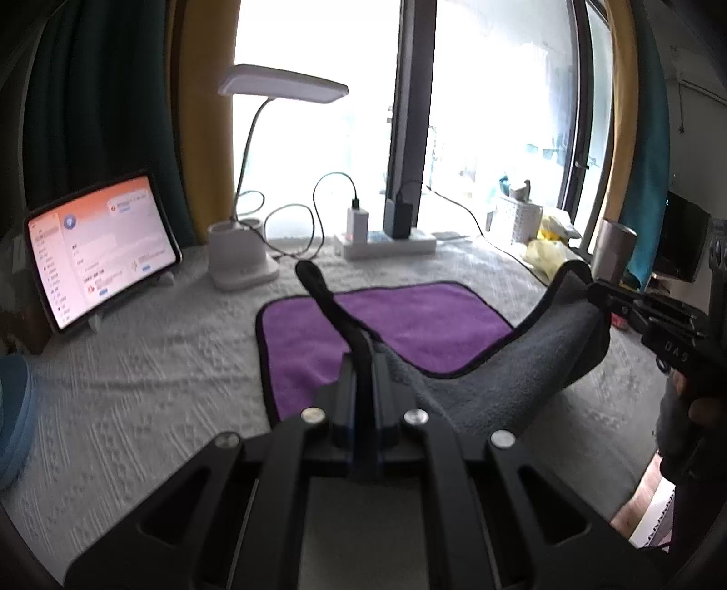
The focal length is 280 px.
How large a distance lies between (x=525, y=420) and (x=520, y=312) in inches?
10.87

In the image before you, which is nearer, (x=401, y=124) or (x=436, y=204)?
(x=401, y=124)

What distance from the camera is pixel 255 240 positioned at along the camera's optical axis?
0.396 m

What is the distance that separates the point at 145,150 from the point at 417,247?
0.526m

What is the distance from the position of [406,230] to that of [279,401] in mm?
386

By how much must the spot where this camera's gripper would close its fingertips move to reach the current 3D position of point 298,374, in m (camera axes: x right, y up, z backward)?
(-0.057, -0.038, -0.111)

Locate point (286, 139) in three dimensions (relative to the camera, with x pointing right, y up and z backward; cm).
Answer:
(-16.5, 33.9, -52.4)

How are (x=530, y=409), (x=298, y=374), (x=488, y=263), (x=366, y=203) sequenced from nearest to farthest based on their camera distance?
(x=530, y=409), (x=298, y=374), (x=488, y=263), (x=366, y=203)

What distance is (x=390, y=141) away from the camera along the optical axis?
2.005 ft

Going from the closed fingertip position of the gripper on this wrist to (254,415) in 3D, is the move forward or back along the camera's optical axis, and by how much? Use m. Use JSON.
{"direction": "forward", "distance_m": 0.069}

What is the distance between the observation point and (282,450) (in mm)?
61

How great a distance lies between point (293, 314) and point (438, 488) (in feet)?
0.943

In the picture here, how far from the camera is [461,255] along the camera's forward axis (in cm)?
52.6

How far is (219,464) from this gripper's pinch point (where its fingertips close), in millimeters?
85

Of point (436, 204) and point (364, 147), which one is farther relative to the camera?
point (436, 204)

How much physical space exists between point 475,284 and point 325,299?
358 mm

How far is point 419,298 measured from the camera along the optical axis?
0.371 meters

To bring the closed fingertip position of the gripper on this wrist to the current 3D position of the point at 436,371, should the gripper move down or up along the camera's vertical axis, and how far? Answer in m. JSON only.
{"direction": "down", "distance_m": 0.040}

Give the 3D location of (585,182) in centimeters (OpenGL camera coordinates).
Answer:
(99.9, 49.8, -86.3)

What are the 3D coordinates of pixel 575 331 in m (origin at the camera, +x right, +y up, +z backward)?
(0.159, -0.027, -0.160)

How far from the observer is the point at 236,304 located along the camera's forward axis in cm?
33.0

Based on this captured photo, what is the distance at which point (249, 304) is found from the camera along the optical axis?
1.093 feet

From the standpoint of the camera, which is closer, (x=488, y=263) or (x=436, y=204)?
(x=488, y=263)

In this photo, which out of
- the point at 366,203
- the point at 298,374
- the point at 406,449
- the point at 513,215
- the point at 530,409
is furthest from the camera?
the point at 366,203

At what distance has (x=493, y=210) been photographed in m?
0.609

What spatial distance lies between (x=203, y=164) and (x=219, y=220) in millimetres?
109

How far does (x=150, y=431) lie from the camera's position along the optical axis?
6.30 inches
